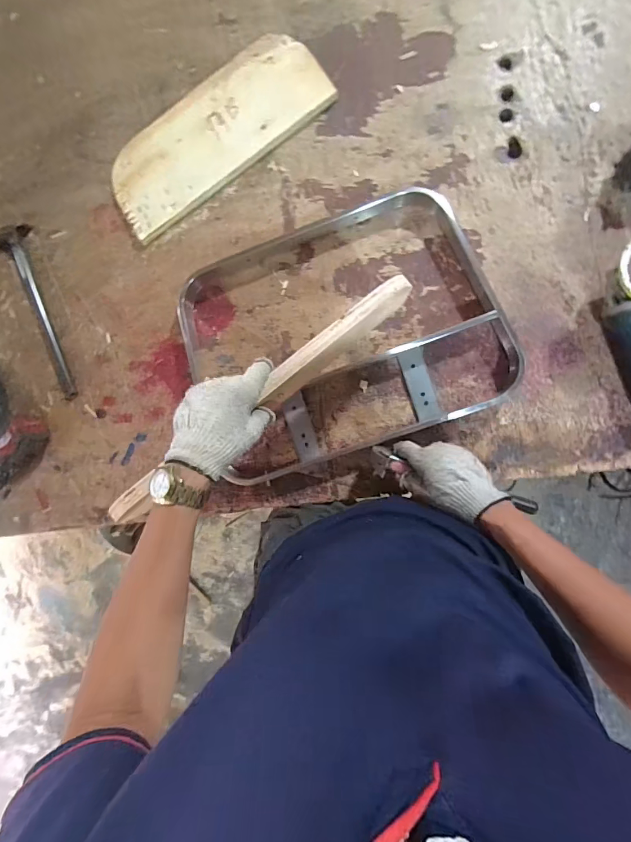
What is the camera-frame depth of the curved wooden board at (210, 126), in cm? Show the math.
Edges: (118, 208), (315, 57)
True size across the view ≈ 38.7 cm
Apparent size = √((315 − 118)² + (208 − 57)²) = 248 px
Focal length ≈ 410 px
Distance from the camera = focal length × true size ÷ apparent size = 410 × 38.7 ÷ 248 = 64.0 cm
